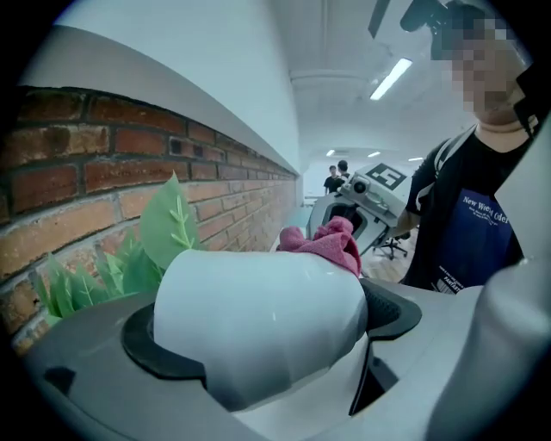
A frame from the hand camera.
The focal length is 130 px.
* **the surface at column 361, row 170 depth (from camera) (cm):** 19
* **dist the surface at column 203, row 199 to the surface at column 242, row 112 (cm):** 27
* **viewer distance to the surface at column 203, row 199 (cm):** 36
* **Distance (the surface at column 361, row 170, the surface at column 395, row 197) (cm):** 7
